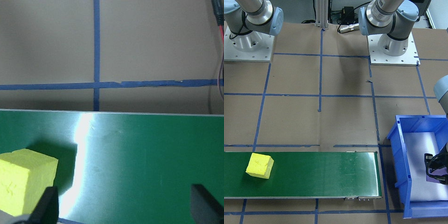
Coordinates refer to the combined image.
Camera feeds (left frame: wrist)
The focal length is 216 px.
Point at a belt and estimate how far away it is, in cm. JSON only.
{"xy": [153, 154], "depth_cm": 25.4}
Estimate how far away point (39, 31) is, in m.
0.389
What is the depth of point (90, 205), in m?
0.284
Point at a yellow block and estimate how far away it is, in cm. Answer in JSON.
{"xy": [20, 180], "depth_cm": 24.5}
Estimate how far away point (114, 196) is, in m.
0.273
